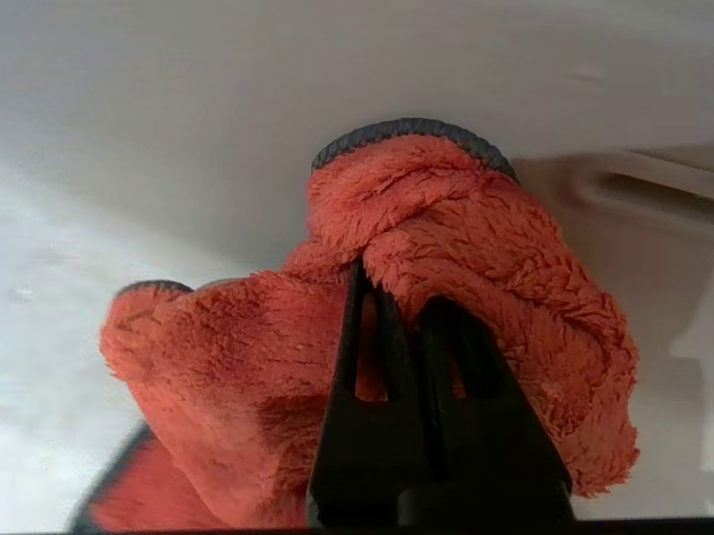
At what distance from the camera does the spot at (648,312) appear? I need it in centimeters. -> 18 cm.
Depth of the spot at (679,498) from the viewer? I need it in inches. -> 8 in.
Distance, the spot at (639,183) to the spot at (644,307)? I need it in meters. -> 0.06 m.
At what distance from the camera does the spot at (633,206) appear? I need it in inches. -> 6 in.
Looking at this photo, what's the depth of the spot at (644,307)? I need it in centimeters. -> 17 cm.
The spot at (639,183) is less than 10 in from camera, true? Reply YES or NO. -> YES.
